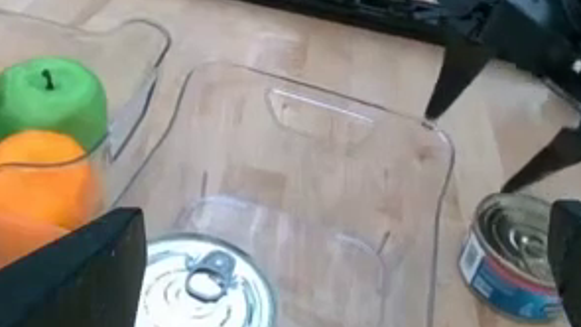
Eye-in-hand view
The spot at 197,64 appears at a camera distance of 23.3in.
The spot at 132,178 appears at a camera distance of 18.1in.
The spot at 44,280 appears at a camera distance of 3.0in.
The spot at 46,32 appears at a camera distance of 17.9in.
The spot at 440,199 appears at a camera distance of 20.0in.
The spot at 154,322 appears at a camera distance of 11.5in.
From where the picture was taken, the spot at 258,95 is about 22.5in away.
